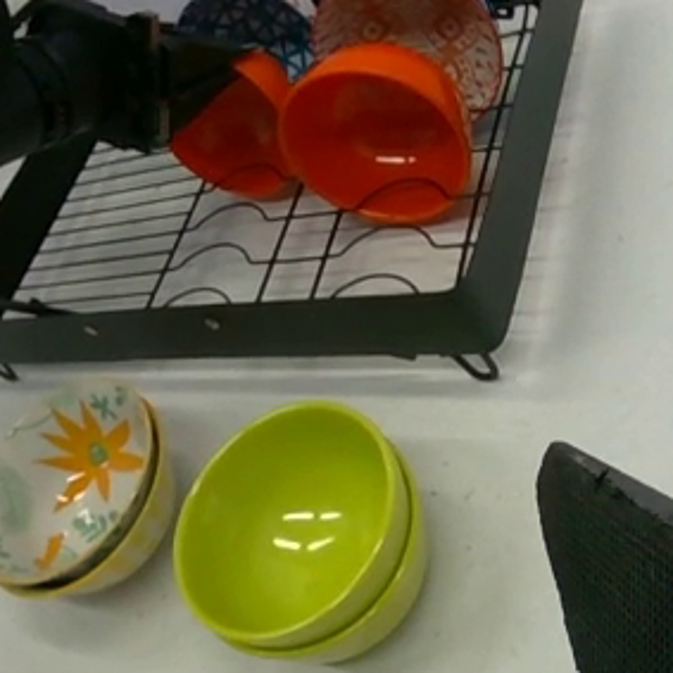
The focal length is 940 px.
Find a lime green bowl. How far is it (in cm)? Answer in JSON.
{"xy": [293, 514], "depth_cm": 43.6}
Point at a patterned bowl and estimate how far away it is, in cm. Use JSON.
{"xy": [422, 3], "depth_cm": 52.7}
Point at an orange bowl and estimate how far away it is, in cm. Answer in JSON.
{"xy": [374, 120], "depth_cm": 51.7}
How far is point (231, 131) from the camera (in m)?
0.60
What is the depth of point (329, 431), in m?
0.42
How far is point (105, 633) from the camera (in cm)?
49.4
